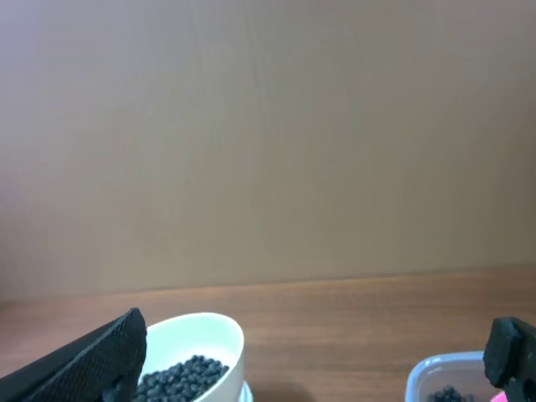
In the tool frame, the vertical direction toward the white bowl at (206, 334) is down.
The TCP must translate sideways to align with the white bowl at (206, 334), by 0.147 metres left.
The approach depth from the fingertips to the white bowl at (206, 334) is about 0.268 metres.
